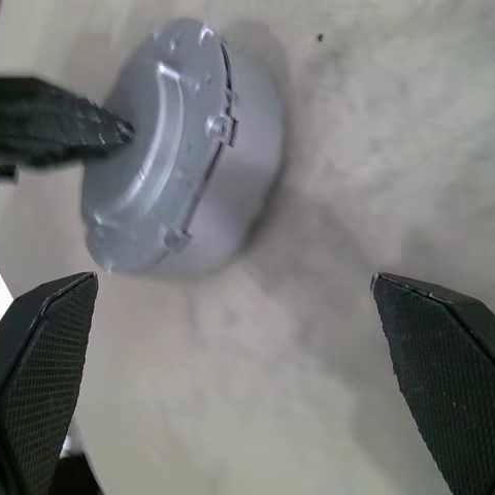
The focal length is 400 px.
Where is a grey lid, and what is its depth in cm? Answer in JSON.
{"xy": [139, 195], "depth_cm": 12.9}
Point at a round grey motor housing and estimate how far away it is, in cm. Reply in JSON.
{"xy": [172, 206], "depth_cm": 12.2}
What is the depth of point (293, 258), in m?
0.127
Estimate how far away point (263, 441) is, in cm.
12.7
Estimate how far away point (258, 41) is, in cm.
15.0
